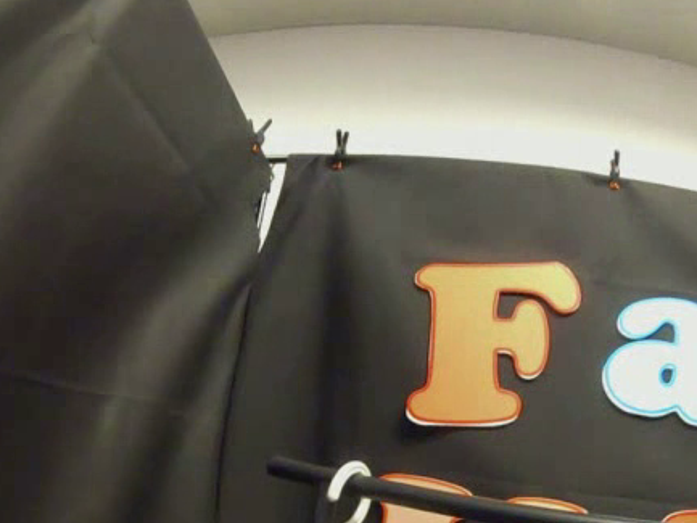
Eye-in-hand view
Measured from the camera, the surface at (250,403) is 83 cm away.
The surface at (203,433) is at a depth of 74 cm.
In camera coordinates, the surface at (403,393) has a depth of 77 cm.
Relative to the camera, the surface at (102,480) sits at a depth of 53 cm.
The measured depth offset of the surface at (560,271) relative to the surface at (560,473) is 21 cm.
